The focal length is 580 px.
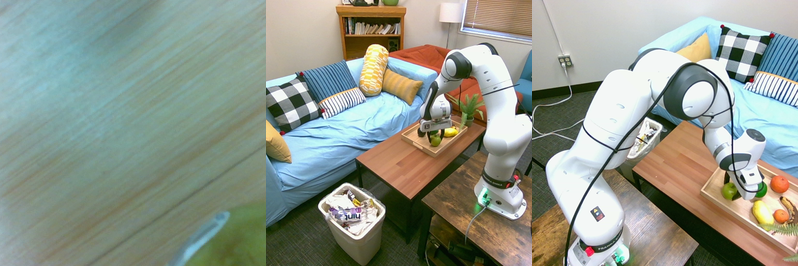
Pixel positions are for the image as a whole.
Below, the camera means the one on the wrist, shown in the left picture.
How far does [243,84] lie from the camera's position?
0.164m

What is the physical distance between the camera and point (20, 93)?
6.31 inches

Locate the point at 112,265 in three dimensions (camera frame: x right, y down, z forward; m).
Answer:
(-0.006, 0.037, 0.167)

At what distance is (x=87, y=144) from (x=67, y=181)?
0.012 metres

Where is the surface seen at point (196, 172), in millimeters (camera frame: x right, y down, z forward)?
(18, 11, 166)

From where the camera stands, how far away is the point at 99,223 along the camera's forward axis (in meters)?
0.165

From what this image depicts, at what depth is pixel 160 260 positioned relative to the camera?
0.549ft

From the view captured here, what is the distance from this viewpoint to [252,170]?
6.55 inches

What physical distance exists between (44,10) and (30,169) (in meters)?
0.044

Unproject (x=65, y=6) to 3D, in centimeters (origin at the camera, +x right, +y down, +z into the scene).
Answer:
(-1.9, -3.5, 15.9)

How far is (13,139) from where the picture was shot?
0.161 meters

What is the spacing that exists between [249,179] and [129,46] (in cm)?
5.0

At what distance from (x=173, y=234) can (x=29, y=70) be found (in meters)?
0.061

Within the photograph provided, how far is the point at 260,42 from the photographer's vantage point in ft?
0.535

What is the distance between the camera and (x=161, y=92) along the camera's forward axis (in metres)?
0.163

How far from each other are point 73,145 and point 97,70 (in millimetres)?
22

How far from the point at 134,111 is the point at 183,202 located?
29 millimetres

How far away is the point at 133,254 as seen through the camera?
167mm
